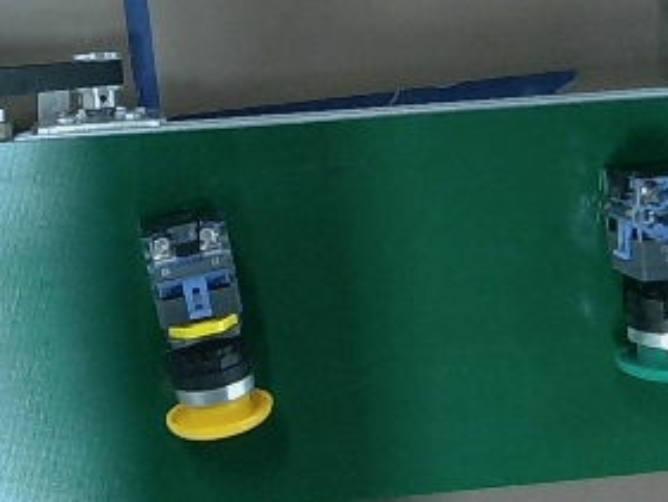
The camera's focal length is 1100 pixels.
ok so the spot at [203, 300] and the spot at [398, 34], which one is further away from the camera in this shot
spot at [398, 34]
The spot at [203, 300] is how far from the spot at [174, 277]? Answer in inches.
0.5
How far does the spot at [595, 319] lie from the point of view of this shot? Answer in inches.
17.4
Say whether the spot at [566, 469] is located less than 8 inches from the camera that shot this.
no
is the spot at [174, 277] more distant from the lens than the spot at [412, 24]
no
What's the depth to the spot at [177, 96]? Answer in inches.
18.2
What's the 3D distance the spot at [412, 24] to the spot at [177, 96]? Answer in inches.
4.2
